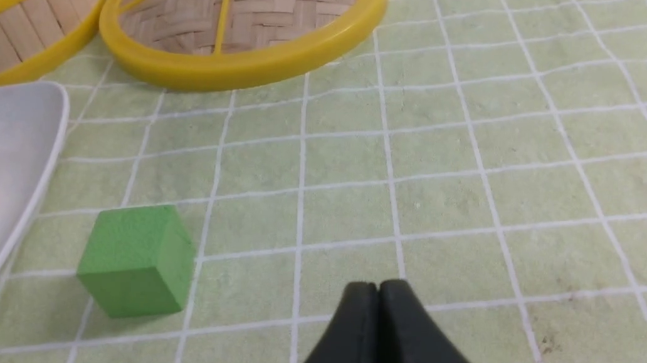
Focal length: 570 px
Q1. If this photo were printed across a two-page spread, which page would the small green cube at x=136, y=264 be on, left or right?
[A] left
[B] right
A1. [A]

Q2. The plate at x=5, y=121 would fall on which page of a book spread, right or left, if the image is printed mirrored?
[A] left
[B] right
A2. [B]

